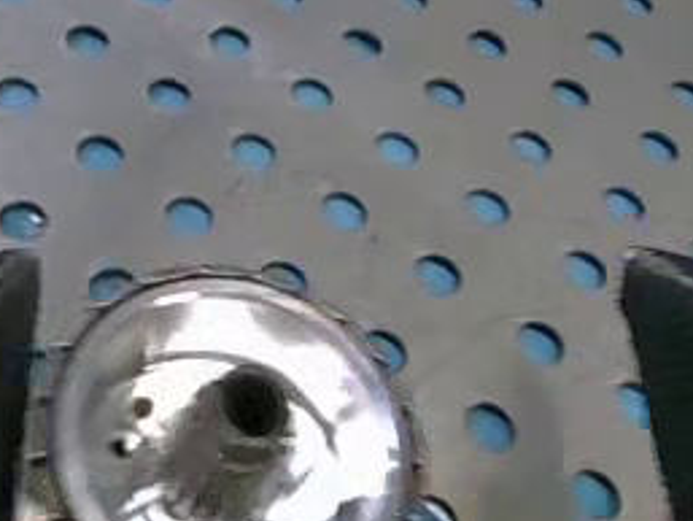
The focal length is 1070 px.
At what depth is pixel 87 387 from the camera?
0.091m

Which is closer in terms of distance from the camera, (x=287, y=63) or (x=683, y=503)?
(x=683, y=503)

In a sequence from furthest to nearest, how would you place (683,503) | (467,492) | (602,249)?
(602,249) → (467,492) → (683,503)

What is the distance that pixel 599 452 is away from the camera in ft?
0.448

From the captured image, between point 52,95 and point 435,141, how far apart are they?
0.183 ft

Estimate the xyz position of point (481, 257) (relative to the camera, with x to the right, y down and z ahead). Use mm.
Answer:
(18, -1, 149)

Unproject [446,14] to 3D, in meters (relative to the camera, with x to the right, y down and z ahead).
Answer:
(0.016, -0.040, 0.175)

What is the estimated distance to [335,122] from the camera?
15.5 cm

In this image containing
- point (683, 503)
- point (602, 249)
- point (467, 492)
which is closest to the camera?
point (683, 503)

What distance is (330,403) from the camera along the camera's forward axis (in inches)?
3.88

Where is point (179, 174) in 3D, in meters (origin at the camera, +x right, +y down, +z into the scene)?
(-0.022, -0.012, 0.142)

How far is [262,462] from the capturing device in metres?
0.089

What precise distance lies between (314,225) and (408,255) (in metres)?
0.013

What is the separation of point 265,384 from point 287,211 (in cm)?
5.5

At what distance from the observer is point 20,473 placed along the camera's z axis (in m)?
0.099

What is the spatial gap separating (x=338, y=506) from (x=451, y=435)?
0.040m

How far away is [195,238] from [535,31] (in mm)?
74

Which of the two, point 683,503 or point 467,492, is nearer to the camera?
point 683,503

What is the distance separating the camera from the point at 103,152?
0.142 meters

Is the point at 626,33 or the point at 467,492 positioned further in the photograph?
the point at 626,33

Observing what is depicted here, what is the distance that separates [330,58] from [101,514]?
9.3cm

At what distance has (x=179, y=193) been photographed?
141 mm

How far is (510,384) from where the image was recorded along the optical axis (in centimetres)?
13.8
